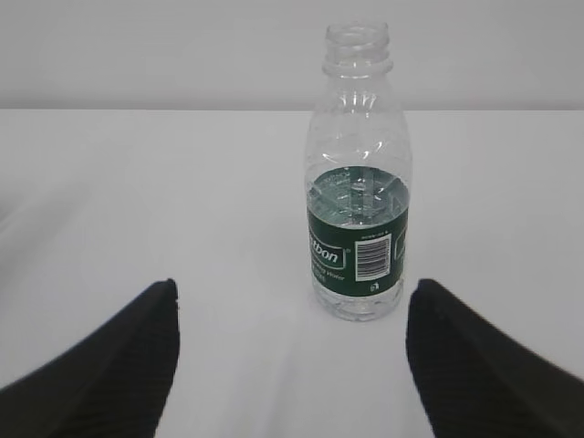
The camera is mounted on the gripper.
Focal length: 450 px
At what distance from the camera does pixel [341, 311] appear?

11.1 inches

I want to know how far pixel [341, 311] is from pixel [213, 363].

3.3 inches

Looking at this photo, is pixel [404, 324] or pixel [107, 172] farther from where the picture was taken?

Pixel [107, 172]

Would pixel [213, 363] be more than 4.4 inches from the camera in this shot?

Yep

